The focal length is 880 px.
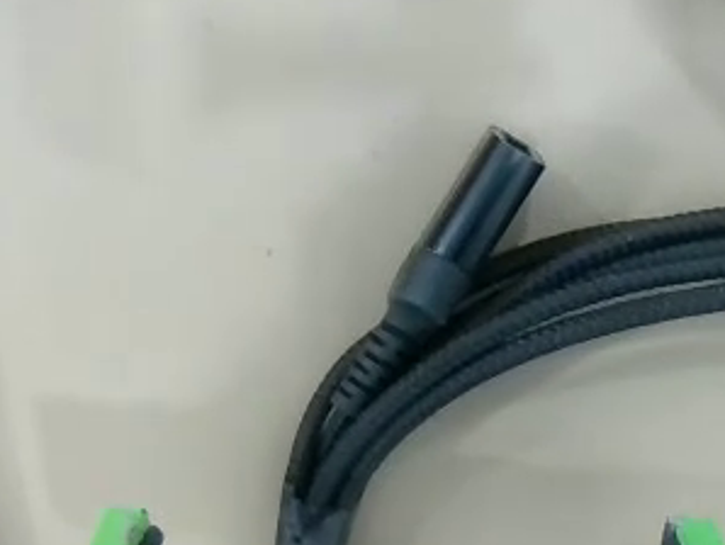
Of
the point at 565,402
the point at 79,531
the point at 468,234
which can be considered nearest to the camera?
the point at 468,234

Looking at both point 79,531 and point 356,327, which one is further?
point 79,531

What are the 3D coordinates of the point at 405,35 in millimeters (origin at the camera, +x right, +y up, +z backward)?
(6, 40, -145)

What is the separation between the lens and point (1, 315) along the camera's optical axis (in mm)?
169

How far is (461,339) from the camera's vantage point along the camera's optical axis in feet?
0.465

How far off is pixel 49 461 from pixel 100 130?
0.069 metres

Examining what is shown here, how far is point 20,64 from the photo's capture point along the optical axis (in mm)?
156

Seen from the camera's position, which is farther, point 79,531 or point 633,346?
point 79,531

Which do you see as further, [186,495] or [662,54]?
[186,495]

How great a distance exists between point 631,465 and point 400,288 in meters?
0.058

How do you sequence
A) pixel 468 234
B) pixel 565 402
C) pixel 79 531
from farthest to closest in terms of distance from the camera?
pixel 79 531 > pixel 565 402 > pixel 468 234

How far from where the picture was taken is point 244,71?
0.151 m

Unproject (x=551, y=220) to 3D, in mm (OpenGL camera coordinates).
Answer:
(32, 9, -149)

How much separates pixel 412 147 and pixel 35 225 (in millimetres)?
74

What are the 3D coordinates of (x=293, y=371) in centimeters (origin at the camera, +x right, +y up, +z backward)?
(-1.3, -1.8, -16.3)

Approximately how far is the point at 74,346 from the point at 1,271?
0.83 inches

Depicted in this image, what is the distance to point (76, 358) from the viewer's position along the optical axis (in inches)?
6.66

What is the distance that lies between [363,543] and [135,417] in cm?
5.1

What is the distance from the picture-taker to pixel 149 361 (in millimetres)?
167

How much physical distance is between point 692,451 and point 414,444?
0.052 meters

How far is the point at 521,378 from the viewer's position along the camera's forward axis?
0.515ft

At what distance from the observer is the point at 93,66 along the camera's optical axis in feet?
0.507

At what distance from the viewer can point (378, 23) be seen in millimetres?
145
